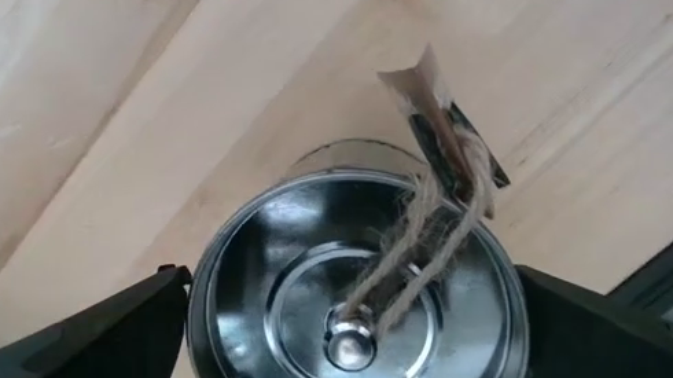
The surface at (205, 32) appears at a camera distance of 7 inches.
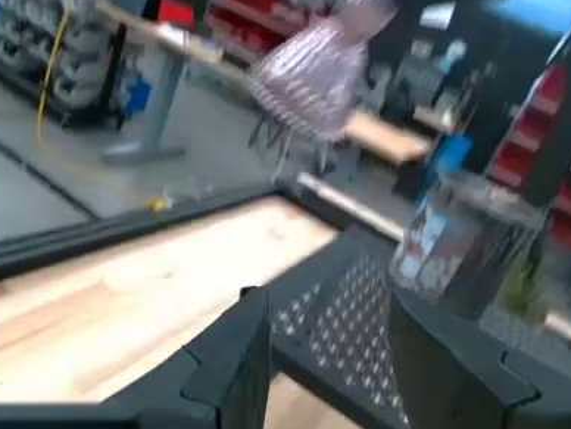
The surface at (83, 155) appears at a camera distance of 109 inches.
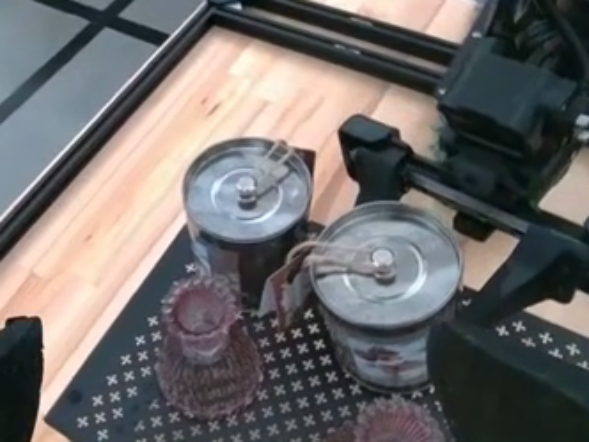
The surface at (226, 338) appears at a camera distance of 12 inches.
